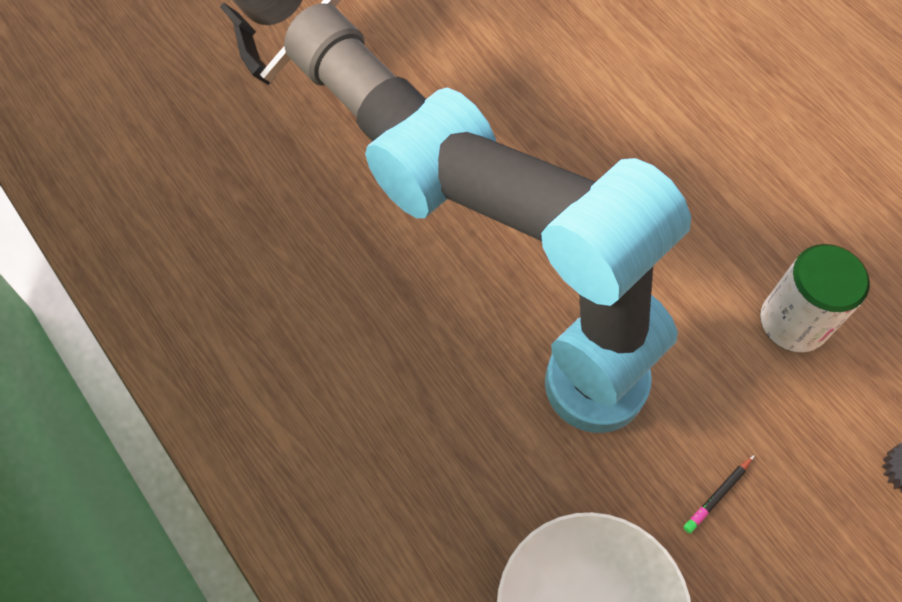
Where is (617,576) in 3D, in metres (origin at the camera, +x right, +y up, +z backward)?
(0.157, -0.259, -0.910)

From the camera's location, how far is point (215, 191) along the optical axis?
3.564ft

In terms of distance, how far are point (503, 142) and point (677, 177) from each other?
20.4cm

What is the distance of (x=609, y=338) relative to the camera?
0.833m

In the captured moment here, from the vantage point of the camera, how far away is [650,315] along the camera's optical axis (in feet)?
2.841

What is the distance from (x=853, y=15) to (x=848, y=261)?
43.9 centimetres

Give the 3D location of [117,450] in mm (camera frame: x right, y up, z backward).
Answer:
(-567, -254, -1643)

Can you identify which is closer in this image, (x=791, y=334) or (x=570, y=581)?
(x=570, y=581)

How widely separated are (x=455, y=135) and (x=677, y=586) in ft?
1.470

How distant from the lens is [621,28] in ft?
3.937

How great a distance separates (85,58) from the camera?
1.161m

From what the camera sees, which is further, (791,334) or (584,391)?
(791,334)

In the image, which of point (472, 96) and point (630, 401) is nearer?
point (630, 401)

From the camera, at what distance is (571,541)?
907mm

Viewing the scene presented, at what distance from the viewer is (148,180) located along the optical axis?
3.578 ft

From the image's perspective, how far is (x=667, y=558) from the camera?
87.7 cm

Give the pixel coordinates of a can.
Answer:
(814, 297)

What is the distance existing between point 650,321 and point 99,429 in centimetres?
106.8
